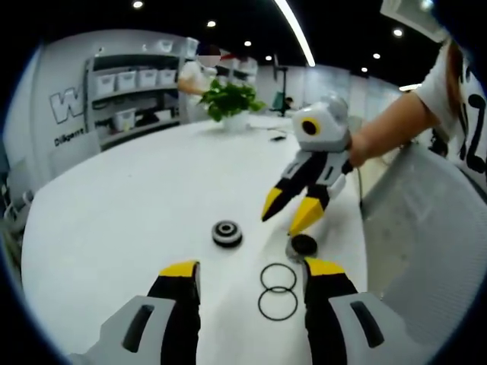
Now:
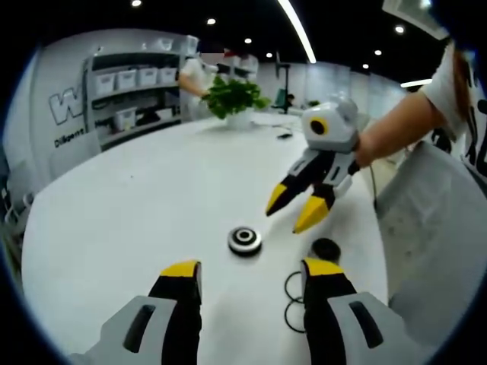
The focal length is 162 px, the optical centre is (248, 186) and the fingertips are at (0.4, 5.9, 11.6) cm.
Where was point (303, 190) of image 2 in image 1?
[298, 192]
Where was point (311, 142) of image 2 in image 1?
[303, 143]
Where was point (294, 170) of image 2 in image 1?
[287, 173]
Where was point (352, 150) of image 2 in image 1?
[345, 149]
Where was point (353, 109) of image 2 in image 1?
[344, 109]
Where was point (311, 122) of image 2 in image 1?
[303, 122]
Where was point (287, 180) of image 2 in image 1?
[281, 184]
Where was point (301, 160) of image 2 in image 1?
[294, 162]
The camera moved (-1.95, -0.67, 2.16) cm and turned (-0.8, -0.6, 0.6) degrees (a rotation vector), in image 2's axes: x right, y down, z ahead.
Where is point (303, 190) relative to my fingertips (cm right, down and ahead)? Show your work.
In image 1: (298, 192)
Lens distortion: too large to triangulate
Depth: about 23.7 cm
Right of the camera: about 8.4 cm
Down from the camera: about 0.5 cm
Offset = (right, down, depth) - fingertips = (8.4, 0.5, 23.7) - (0.4, 5.9, 11.6) = (8.0, -5.4, 12.1) cm
Would the fingertips close on that exact spot? no
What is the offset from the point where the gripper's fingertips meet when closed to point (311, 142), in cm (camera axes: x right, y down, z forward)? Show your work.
In image 1: (303, 143)
Lens distortion: too large to triangulate
Depth: about 22.6 cm
Right of the camera: about 9.5 cm
Down from the camera: about -6.7 cm
Offset = (right, down, depth) - fingertips = (9.5, -6.7, 22.6) - (0.4, 5.9, 11.6) = (9.1, -12.6, 11.0) cm
Would the fingertips close on that exact spot? no
